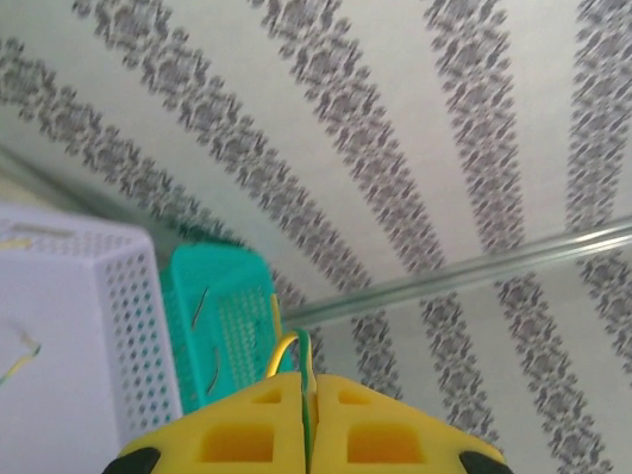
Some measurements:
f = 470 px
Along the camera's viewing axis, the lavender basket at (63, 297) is four hundred ninety-two millimetres out.
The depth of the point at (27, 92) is four hundred forty-one millimetres.
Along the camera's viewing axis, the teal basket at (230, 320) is seven hundred fifty-eight millimetres out.
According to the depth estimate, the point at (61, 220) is four hundred nineteen millimetres from the camera.
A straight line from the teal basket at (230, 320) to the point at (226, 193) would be two hundred forty-four millimetres long.
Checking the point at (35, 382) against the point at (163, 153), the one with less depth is the point at (35, 382).
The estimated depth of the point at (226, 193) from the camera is six hundred ten millimetres.
